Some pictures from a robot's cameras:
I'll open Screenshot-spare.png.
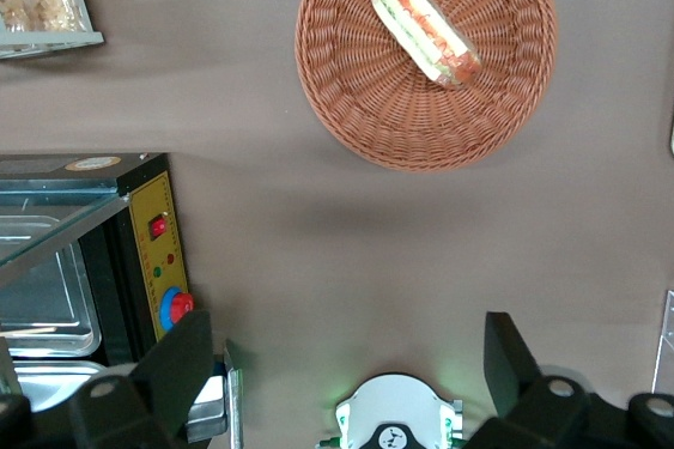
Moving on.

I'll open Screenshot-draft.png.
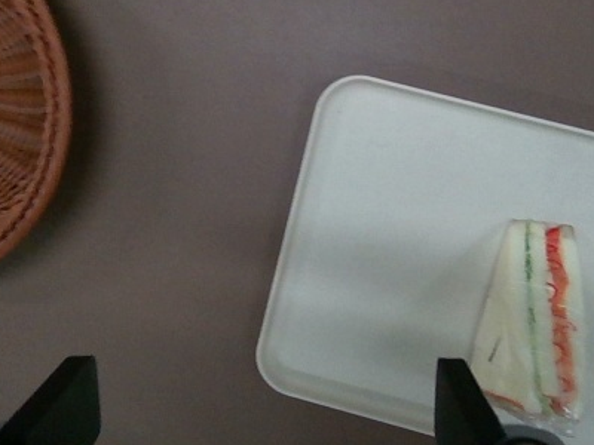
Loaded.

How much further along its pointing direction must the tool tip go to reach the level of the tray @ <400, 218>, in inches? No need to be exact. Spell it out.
twelve inches

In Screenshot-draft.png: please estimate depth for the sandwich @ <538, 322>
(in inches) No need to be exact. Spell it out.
eighteen inches

